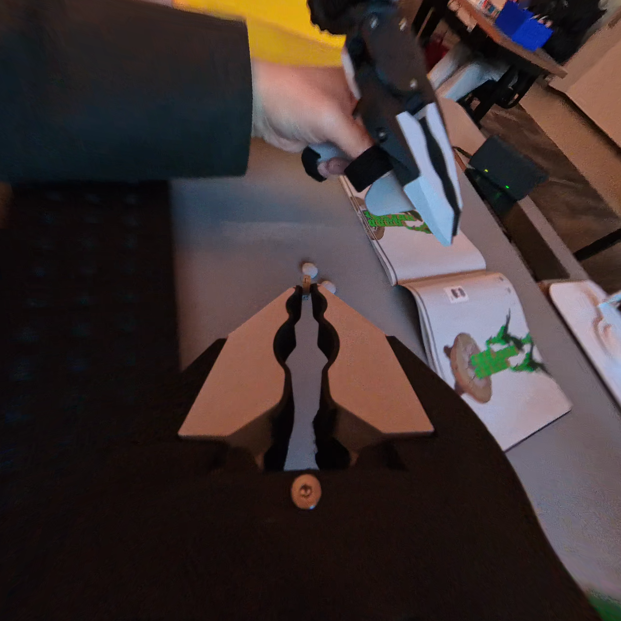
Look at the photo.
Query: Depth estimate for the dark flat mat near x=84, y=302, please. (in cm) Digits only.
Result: 16.2
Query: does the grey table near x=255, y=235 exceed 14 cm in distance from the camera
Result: yes
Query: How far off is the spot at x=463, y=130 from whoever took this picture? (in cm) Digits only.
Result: 59.0
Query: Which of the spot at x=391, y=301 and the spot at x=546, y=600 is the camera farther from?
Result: spot at x=391, y=301
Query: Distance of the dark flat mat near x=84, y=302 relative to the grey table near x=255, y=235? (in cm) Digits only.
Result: 14.6
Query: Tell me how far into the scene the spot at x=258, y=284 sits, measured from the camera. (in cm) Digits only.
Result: 23.4
